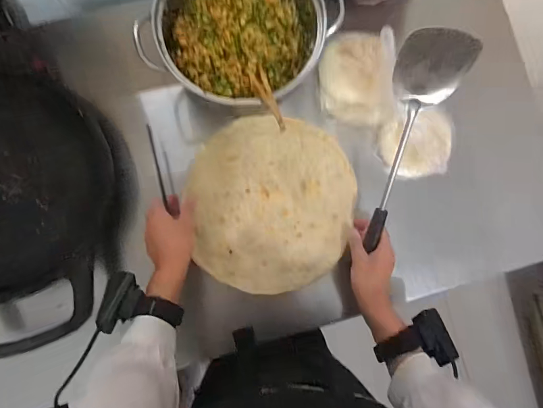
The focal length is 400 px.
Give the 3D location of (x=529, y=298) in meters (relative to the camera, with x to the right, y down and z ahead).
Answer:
(0.882, 0.322, 1.354)

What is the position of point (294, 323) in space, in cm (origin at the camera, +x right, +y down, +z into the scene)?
(4.6, 24.2, 80.0)

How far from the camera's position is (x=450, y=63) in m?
0.462

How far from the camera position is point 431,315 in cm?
54.9

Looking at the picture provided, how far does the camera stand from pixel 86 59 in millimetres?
747

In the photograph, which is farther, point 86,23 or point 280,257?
point 86,23

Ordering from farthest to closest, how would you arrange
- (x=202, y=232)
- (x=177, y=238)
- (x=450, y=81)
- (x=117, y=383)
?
(x=202, y=232), (x=177, y=238), (x=450, y=81), (x=117, y=383)

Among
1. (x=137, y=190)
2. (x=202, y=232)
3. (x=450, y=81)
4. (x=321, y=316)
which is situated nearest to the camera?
(x=450, y=81)

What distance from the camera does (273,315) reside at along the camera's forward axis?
80.9cm

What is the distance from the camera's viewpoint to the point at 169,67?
54.2 cm

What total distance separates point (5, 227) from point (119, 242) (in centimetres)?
16.3

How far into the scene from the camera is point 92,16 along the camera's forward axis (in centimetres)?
72.5

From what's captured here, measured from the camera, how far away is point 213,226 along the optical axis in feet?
2.000

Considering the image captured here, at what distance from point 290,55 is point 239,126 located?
0.138 metres

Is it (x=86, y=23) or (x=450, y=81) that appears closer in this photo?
(x=450, y=81)

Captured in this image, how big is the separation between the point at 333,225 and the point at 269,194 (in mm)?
113

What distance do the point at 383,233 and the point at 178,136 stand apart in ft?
1.384

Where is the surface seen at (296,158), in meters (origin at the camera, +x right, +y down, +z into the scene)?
(0.039, -0.072, 0.629)

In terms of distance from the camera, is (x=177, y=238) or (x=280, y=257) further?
(x=280, y=257)

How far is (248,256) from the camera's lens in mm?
618

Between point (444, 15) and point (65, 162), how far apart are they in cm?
76.2

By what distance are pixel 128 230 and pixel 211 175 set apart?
0.186 m

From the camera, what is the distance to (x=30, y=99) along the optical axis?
0.599m
